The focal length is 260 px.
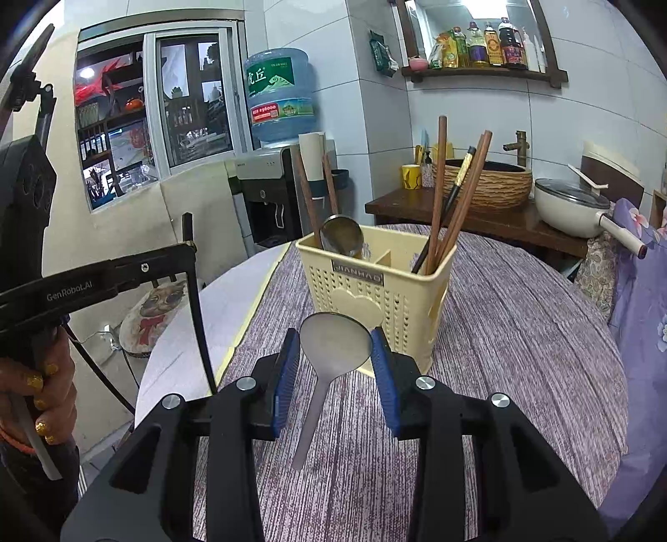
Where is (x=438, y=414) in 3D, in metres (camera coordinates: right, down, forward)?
(0.030, 0.042, 0.062)

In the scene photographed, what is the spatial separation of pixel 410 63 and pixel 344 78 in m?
0.36

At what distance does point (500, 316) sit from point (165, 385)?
0.50 m

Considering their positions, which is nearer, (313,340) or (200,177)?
(313,340)

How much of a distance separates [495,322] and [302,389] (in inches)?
11.01

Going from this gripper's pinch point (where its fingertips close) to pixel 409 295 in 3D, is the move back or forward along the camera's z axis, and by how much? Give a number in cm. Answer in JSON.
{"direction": "forward", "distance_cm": 5.6}

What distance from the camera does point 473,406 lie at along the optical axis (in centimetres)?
6.6

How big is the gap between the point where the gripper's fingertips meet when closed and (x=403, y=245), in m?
0.15

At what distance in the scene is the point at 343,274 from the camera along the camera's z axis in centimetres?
22.3

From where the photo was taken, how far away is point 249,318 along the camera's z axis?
1.307ft

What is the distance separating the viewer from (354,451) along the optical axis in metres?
0.20

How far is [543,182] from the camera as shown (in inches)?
21.98

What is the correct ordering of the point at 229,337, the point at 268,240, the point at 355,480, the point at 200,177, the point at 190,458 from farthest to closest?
the point at 268,240, the point at 200,177, the point at 229,337, the point at 355,480, the point at 190,458

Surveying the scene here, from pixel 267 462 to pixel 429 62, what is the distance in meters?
1.31

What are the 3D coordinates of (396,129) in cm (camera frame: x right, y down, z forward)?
(27.0, -60.8, 97.8)

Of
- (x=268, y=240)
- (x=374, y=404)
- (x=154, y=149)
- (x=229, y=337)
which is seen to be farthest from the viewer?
(x=268, y=240)

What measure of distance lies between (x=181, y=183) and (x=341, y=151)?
0.65 m

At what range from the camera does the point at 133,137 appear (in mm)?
2386

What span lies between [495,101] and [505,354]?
1.06m

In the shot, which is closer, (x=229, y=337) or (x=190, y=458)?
(x=190, y=458)

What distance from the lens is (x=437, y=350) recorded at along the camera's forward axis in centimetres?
29.5

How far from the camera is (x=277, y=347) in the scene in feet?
1.10

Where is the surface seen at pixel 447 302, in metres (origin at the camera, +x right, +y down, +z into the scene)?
(0.177, 0.052, 0.370)

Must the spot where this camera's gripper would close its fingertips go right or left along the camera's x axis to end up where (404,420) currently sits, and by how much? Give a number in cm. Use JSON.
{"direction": "right", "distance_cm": 2.0}

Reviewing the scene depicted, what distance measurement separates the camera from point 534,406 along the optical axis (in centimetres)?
18.7

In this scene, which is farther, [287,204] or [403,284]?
[287,204]

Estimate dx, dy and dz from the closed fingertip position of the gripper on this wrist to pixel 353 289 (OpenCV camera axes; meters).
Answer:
(0.016, -0.019, 0.096)
